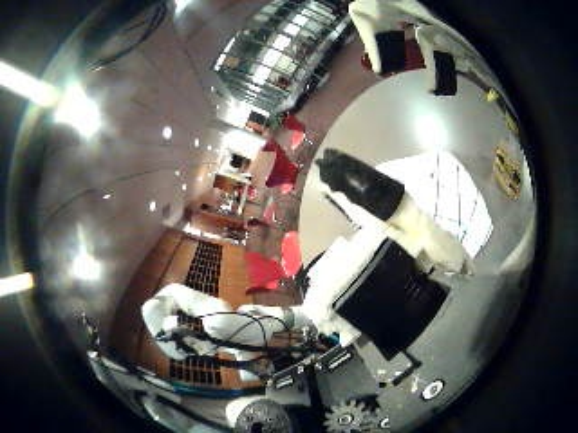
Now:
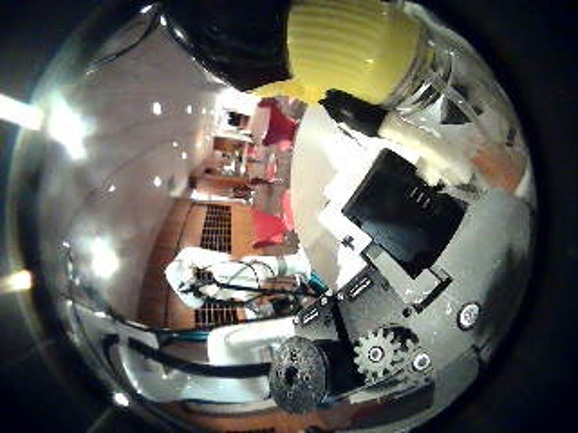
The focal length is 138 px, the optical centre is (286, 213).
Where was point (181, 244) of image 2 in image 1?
[166, 277]
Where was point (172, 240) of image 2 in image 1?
[156, 270]
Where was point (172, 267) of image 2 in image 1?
[151, 305]
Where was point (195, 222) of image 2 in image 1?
[184, 257]
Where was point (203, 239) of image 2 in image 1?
[189, 275]
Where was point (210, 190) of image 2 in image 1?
[204, 226]
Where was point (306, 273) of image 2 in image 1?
[315, 326]
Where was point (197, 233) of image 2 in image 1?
[184, 268]
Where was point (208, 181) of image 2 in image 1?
[203, 217]
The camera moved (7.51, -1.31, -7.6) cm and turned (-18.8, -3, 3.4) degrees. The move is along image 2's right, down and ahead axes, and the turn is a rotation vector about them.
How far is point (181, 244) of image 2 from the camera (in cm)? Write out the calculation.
Match in image 1: (166, 277)
Lens distortion: too large to triangulate
Depth by eye ≈ 294.4 cm
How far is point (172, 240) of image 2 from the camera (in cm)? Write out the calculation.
Match in image 1: (156, 270)
Lens distortion: too large to triangulate
Depth by eye ≈ 289.0 cm
